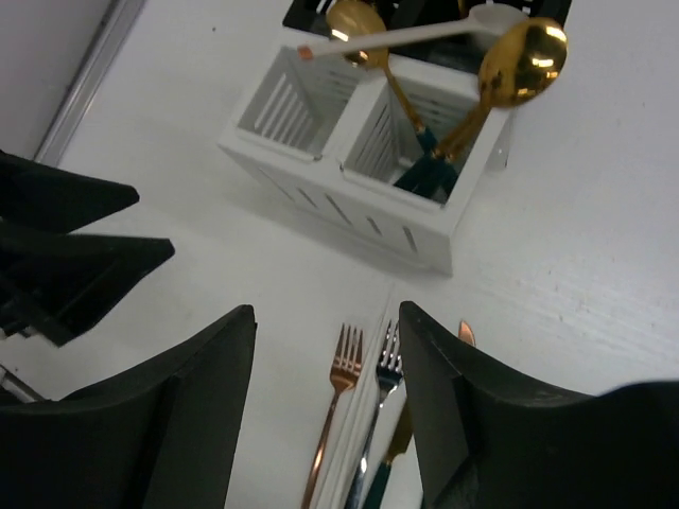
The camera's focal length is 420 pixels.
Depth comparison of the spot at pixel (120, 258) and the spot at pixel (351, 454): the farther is the spot at pixel (351, 454).
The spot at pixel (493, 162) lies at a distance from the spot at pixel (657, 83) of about 16.0 cm.
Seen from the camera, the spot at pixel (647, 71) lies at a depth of 36.3 cm.
